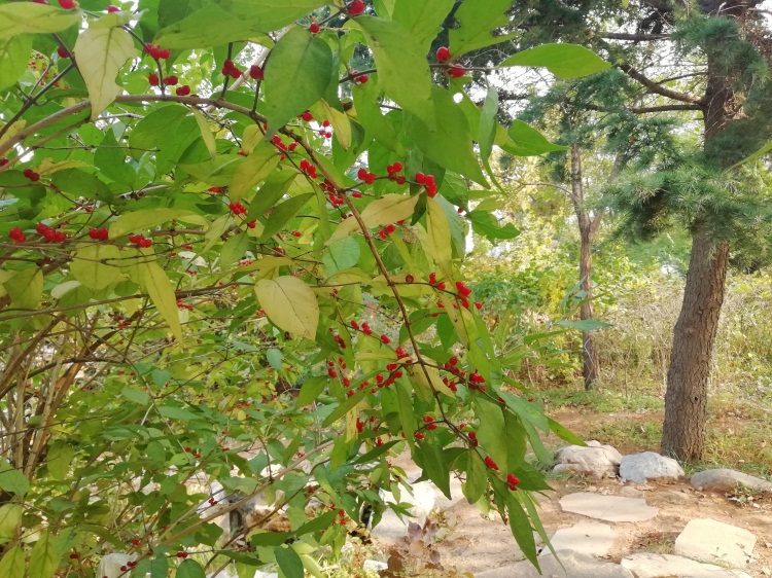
* **lens-to-gray rock @ (x=557, y=571) distance:** 11.9ft
* **distance from the surface at (x=681, y=193) to the stone slab @ (x=607, y=507):** 6.5ft
* **z offset the stone slab @ (x=607, y=507) from the surface at (x=271, y=453):** 7.8ft
* **measured distance the gray rock @ (x=557, y=571) to the surface at (x=661, y=157):** 9.1ft
